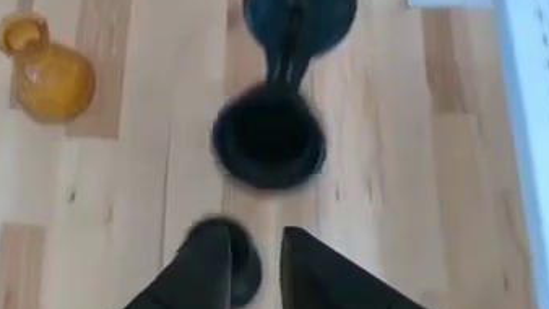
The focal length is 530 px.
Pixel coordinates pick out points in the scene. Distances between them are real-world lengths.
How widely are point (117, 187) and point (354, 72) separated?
222 millimetres

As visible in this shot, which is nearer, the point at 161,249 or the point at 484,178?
the point at 161,249

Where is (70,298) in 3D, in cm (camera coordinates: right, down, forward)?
(-15.4, 10.9, 38.3)

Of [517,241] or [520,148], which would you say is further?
[517,241]

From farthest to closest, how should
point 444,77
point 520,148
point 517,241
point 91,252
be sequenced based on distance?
point 444,77 → point 517,241 → point 91,252 → point 520,148

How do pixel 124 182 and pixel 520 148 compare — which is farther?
pixel 124 182

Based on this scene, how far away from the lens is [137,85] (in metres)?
0.440

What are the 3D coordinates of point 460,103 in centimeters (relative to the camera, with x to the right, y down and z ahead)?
(15.3, -4.3, 46.5)

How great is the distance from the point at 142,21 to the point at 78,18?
5.7cm

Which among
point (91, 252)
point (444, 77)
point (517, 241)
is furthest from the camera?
point (444, 77)

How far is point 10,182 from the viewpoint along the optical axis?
15.89 inches

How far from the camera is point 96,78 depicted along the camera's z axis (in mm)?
438

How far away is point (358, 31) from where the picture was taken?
1.564 ft

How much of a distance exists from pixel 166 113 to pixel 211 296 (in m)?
0.375

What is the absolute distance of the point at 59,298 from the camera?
382 mm

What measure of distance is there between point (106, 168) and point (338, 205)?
0.618ft

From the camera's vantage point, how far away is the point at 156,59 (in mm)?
450

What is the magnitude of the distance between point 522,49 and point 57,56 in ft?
1.036

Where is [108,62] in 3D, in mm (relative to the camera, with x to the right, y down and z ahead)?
(-144, -80, 444)

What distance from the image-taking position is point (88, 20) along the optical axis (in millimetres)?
455

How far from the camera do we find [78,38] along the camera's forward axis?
0.448m

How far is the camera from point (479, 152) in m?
0.453

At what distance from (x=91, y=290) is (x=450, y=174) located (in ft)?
0.975
